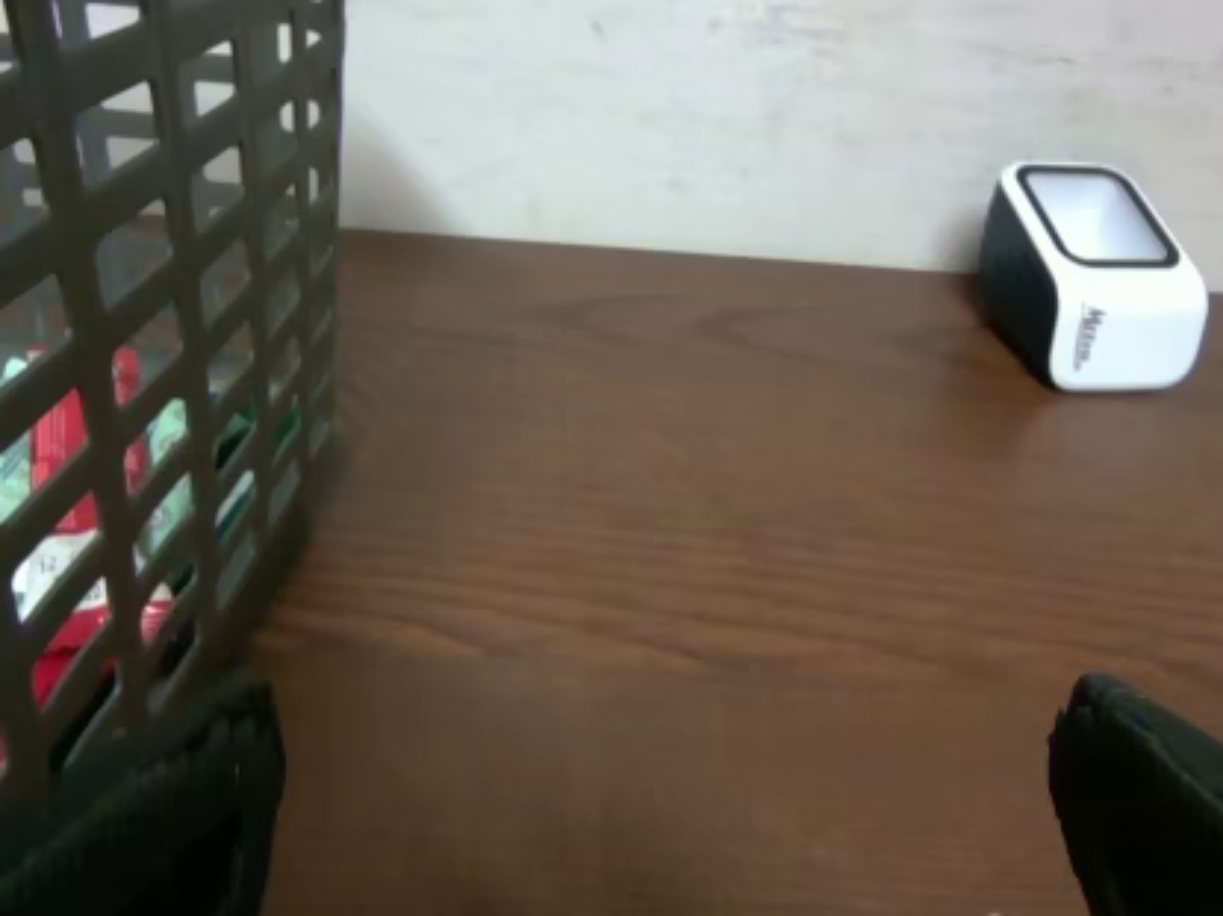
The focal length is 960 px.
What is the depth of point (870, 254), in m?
0.626
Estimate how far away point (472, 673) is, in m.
0.311
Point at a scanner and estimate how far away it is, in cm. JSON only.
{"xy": [1091, 278], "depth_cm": 48.2}
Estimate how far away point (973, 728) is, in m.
0.308
